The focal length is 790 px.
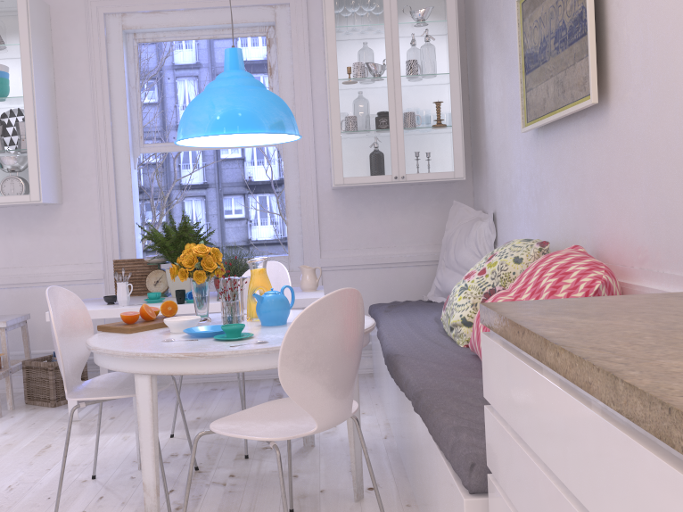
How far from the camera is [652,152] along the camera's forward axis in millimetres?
2474

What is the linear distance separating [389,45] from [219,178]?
408 cm

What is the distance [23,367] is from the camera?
4.83 m

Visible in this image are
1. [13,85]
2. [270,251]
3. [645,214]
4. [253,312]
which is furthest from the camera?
[270,251]

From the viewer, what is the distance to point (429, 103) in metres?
4.86

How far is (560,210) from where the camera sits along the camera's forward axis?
11.3ft

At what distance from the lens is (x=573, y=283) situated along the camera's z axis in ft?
8.57

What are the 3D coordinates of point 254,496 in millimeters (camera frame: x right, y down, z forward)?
(-333, 920, 3030)

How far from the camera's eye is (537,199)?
12.4ft

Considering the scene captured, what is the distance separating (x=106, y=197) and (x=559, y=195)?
308 cm

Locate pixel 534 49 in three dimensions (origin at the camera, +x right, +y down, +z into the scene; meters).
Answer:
(0.84, -0.90, 3.46)

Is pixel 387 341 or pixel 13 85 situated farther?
pixel 13 85

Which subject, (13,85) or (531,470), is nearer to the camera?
(531,470)

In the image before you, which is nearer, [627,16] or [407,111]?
[627,16]

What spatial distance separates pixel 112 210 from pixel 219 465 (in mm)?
2383

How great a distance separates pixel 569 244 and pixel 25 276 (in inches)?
142

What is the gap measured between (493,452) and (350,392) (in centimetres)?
73

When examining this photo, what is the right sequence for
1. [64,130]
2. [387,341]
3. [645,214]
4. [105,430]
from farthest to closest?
1. [64,130]
2. [105,430]
3. [387,341]
4. [645,214]

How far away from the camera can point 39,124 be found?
486 centimetres

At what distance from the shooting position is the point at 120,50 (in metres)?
5.22

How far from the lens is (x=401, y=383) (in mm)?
2885

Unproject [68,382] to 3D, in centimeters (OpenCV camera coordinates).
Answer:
(-106, 49, 304)

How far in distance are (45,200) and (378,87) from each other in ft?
7.18
